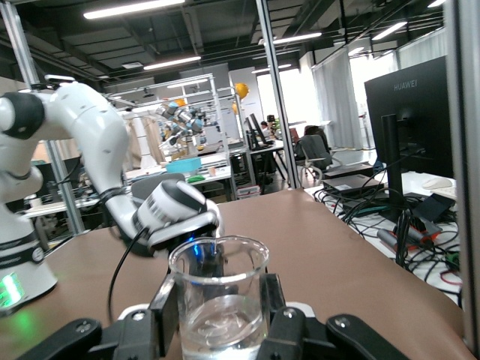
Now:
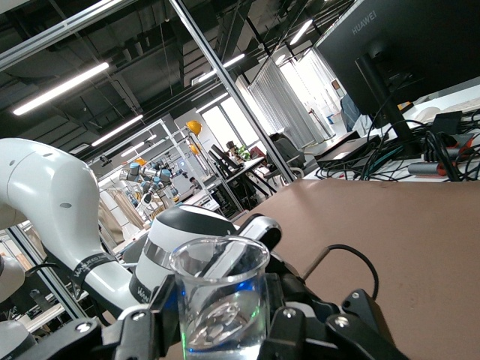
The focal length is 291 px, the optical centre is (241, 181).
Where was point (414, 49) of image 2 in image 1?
[434, 131]
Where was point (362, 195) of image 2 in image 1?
[331, 235]
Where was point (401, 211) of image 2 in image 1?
[343, 268]
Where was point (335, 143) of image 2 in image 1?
[349, 170]
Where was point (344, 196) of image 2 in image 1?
[319, 228]
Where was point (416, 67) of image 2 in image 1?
[430, 147]
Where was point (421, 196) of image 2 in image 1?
[366, 263]
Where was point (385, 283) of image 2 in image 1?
hidden
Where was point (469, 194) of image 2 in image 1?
[394, 281]
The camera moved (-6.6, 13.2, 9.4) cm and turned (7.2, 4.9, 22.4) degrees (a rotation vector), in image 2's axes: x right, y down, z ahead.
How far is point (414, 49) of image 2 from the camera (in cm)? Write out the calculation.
In image 1: (434, 131)
Lens distortion: small
Without the rotation = (434, 131) rotated by (-7.2, -4.9, -22.4) degrees = (372, 109)
Disparity in y = 109 − 49 = 60 px
Pixels from centre = 109 − 181 = -72 px
Depth = (focal length × move down − pixels from centre × move ahead) ÷ disparity = (291 × 13.2 − (-72) × 9.4) ÷ 60 = (3841.2 − (-676.8)) ÷ 60 = 4518 ÷ 60 = 75.3 cm
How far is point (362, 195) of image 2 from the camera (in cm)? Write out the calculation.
In image 1: (331, 235)
Lens distortion: small
Without the rotation = (331, 235) rotated by (-7.2, -4.9, -22.4) degrees = (327, 237)
Disparity in y = 237 − 195 = 42 px
Pixels from centre = 237 − 181 = 56 px
Depth = (focal length × move down − pixels from centre × move ahead) ÷ disparity = (291 × 13.2 − 56 × 9.4) ÷ 42 = (3841.2 − 526.4) ÷ 42 = 3314.8 ÷ 42 = 78.9 cm
